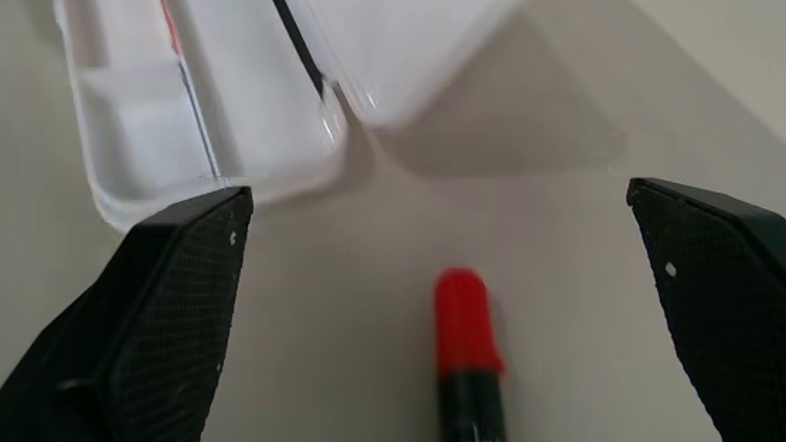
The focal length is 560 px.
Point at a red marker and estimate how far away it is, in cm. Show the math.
Position in the image: (469, 366)
Edges: (439, 384), (498, 379)
Size in the image = √((498 − 439)² + (384 − 379)²) = 59 px
Real size ≈ 1.8 cm
Depth = focal length × real size ÷ size in the image = 560 × 1.8 ÷ 59 = 17.1 cm
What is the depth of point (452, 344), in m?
0.173
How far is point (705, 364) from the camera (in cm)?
7.7
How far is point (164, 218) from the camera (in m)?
0.077
